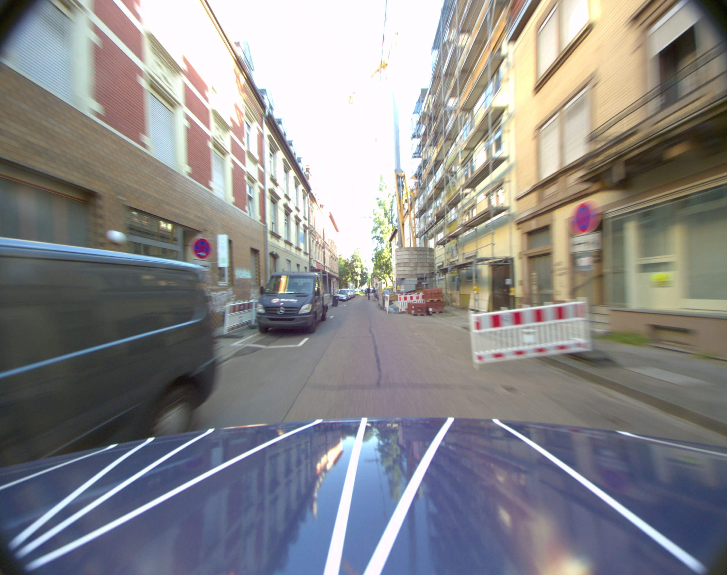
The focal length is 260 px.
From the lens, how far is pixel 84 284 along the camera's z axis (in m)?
1.77

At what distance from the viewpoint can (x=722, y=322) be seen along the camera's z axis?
4806 mm

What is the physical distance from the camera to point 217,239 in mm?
10065

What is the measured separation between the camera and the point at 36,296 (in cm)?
151

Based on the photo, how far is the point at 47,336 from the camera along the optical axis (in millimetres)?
1524

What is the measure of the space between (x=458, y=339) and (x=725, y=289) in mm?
5316

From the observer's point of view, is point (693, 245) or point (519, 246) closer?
point (693, 245)

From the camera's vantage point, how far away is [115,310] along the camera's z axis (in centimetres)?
198

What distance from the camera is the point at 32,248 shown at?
15.5ft

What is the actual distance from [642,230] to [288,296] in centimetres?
1014

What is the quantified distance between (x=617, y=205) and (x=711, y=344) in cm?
341

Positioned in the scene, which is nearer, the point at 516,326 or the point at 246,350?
the point at 516,326

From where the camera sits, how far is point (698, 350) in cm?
469

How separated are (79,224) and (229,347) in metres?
4.28

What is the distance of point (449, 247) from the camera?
18.6 m

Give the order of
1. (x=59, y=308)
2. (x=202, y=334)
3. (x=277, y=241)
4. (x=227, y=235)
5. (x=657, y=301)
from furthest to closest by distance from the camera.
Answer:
(x=277, y=241) → (x=227, y=235) → (x=657, y=301) → (x=202, y=334) → (x=59, y=308)

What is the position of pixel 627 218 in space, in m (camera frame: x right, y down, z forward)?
(6.19, -1.70, 6.03)

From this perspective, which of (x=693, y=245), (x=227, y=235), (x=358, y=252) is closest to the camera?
(x=693, y=245)

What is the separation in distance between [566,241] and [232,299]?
1252 centimetres

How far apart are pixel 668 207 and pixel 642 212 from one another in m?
0.41

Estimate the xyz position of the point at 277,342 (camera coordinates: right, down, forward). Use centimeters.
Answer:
(-285, 170, 829)

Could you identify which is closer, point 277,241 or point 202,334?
point 202,334

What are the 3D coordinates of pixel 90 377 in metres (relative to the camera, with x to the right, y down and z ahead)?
(-1.83, 0.58, 1.70)
